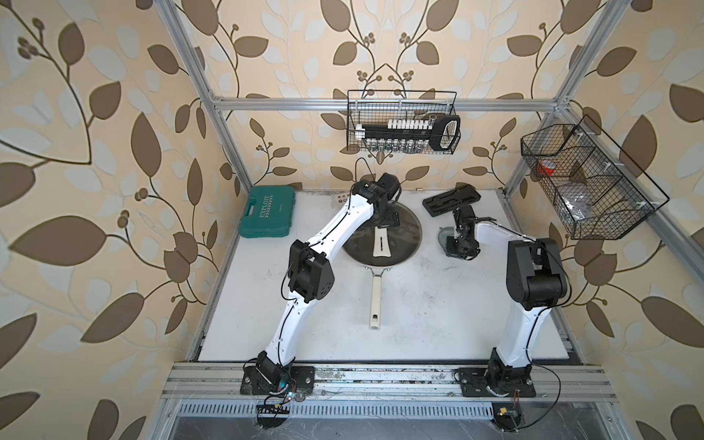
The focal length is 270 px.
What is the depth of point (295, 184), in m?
1.256
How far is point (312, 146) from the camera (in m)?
1.086
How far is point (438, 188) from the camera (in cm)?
125.7
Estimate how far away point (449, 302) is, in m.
0.911
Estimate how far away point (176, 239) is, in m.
0.785
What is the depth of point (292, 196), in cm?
115.4
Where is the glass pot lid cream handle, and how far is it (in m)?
(377, 248), 0.871 m
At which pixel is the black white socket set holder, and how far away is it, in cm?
(398, 136), 87.2 cm
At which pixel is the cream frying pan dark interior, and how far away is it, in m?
(377, 265), 0.876 m
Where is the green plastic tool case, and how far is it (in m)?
(270, 209), 1.092 m
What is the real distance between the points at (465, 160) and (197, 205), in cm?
102.9
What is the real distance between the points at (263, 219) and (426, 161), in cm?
71.0
